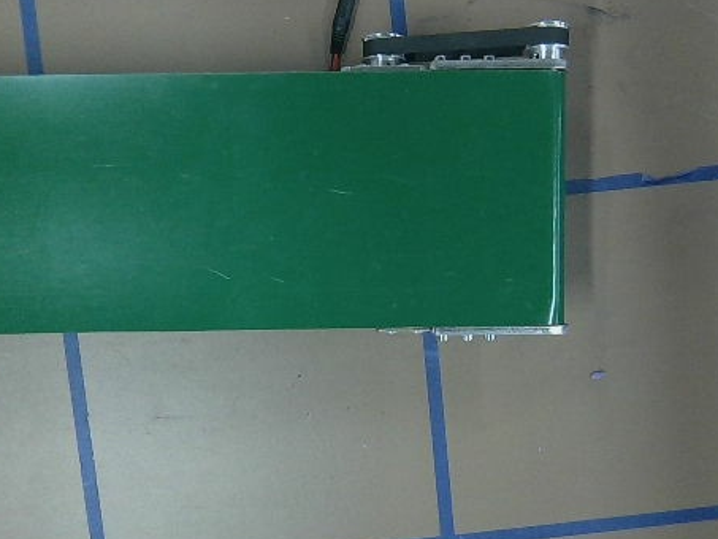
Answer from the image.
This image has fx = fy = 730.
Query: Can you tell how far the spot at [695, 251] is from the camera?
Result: Its depth is about 500 millimeters.
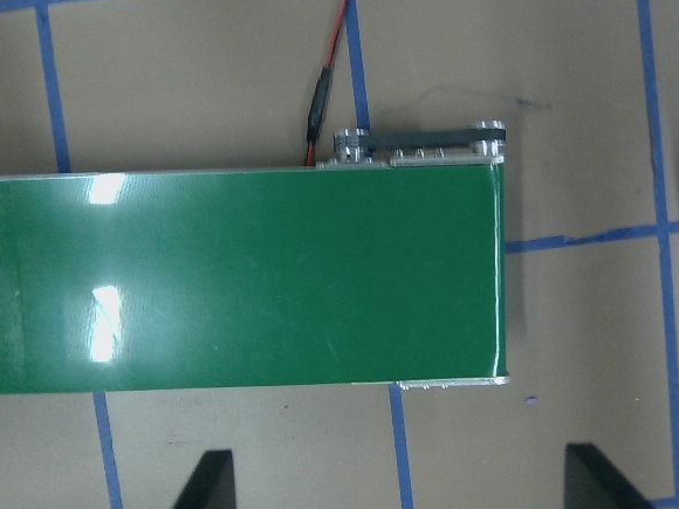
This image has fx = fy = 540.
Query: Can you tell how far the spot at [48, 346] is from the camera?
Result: Its depth is about 393 millimeters.
